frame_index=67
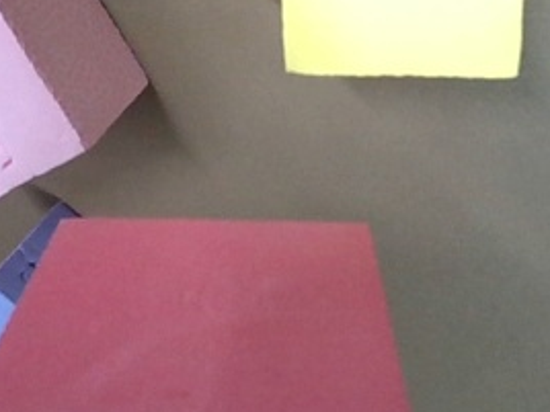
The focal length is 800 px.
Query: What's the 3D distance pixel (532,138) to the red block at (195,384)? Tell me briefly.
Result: Around 18.2 centimetres.
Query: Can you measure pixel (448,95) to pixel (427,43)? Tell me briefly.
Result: About 6.8 centimetres apart.
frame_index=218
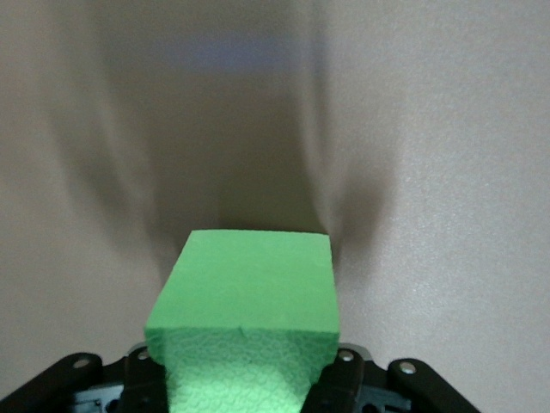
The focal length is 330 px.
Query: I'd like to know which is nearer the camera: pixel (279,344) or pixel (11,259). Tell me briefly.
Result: Pixel (279,344) is in front.
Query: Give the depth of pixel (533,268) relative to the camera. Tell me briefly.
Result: The camera is 13.5 centimetres from pixel (533,268).
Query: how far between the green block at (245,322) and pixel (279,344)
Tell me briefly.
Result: Approximately 1.2 centimetres.
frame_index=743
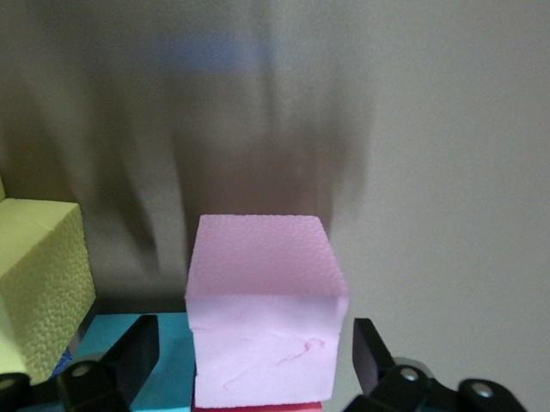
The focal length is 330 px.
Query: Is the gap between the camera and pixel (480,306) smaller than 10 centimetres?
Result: No
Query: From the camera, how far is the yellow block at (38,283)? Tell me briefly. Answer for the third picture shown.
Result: 12.6 centimetres.
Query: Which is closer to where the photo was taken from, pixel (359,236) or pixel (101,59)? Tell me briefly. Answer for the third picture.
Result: It's pixel (101,59).
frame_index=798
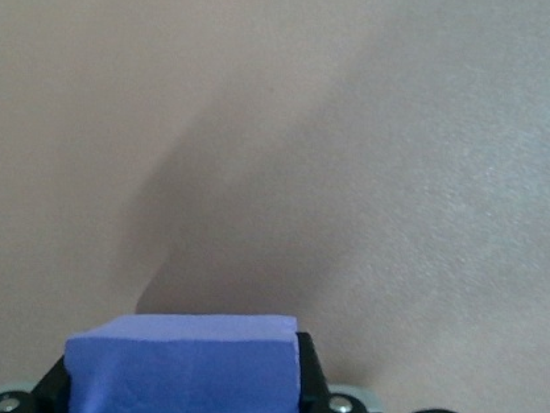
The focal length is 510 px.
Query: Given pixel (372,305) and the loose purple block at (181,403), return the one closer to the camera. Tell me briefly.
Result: Looks like the loose purple block at (181,403).
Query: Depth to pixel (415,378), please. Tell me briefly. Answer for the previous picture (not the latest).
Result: Somewhere near 10.2 centimetres.
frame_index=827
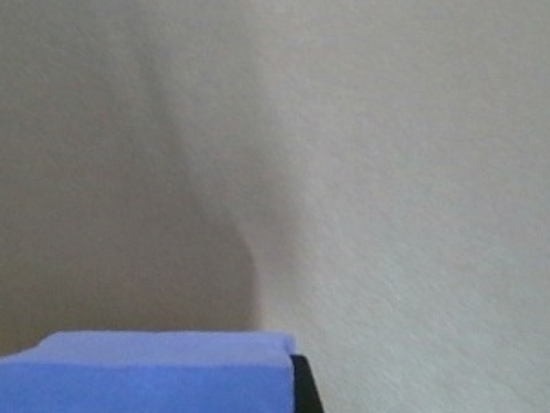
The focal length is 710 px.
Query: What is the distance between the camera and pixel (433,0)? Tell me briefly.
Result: Approximately 19.3 centimetres.
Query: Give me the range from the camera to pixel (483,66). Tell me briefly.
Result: 19.7 centimetres from the camera.
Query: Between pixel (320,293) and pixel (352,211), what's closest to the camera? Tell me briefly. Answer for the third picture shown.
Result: Pretty sure it's pixel (320,293).
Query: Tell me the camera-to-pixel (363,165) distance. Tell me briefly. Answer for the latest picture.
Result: That's 19.7 centimetres.
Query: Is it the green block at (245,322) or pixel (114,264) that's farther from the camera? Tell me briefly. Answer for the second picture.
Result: Pixel (114,264) is further.
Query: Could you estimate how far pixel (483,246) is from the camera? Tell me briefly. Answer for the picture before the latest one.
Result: About 17.5 centimetres.
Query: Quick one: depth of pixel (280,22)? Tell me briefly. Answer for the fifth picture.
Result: Pixel (280,22) sits about 19.0 centimetres away.
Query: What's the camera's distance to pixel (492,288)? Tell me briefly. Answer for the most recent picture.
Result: 20.5 centimetres from the camera.
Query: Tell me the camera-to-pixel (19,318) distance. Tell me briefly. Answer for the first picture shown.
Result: Roughly 12.8 centimetres.
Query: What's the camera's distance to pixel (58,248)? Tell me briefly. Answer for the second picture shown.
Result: I'd say 17.5 centimetres.
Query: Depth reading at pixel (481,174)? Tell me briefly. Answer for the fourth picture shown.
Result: About 17.6 centimetres.
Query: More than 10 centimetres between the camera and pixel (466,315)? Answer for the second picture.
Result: Yes
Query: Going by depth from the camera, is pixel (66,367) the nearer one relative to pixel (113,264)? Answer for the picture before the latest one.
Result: Yes
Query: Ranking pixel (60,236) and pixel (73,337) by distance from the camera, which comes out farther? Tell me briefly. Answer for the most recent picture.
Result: Pixel (60,236) is further away.
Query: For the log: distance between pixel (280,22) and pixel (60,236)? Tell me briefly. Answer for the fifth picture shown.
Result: That's roughly 8.4 centimetres.
